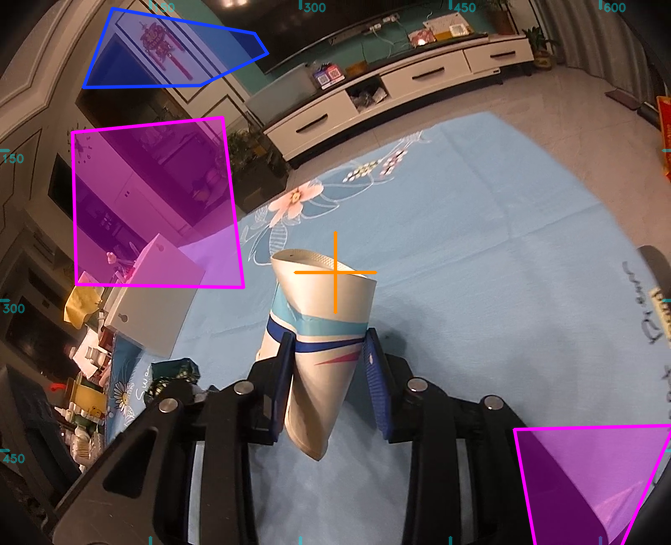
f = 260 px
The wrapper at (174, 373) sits 16.3 centimeters from the camera.
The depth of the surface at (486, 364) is 13.5 centimeters.
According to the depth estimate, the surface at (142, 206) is 226.5 centimeters from the camera.
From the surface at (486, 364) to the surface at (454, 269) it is 7.9 centimeters.
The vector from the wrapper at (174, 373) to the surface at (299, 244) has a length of 21.1 centimeters.
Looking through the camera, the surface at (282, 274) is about 11.3 centimeters away.
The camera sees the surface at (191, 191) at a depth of 275.2 centimeters.
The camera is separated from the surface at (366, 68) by 123.3 centimeters.
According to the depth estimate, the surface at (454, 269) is 18.6 centimeters from the camera.
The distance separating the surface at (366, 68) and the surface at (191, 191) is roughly 249.7 centimeters.
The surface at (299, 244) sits 32.2 centimeters from the camera.
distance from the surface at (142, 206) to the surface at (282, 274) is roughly 311.5 centimeters
